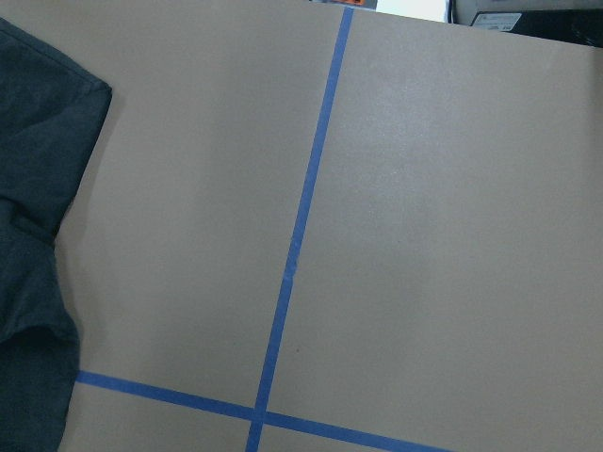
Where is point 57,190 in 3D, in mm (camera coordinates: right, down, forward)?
(-225, -31, 400)

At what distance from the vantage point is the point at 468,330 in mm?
370

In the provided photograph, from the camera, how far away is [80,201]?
0.405m

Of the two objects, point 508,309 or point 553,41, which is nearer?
point 508,309

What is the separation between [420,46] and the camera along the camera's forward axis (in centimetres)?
43.5

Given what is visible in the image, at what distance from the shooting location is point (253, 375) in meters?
0.364

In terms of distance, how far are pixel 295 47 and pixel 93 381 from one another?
360mm

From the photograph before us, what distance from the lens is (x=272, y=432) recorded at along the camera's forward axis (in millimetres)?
353

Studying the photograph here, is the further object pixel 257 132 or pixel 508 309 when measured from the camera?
pixel 257 132

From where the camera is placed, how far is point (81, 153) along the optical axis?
0.411 metres

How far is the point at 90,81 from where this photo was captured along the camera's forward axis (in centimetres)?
42.6

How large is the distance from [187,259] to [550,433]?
334 millimetres

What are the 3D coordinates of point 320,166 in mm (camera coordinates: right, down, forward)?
(17, -55, 406)

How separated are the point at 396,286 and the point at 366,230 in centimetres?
5.6

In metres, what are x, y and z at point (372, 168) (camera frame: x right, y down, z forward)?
(0.065, -0.053, 0.405)

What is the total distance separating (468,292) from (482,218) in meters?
0.068

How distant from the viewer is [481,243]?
38.7 cm

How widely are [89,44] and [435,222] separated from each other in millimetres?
387

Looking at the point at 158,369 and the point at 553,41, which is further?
the point at 553,41

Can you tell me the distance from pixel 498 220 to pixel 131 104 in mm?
364

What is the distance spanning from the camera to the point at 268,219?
0.395 m
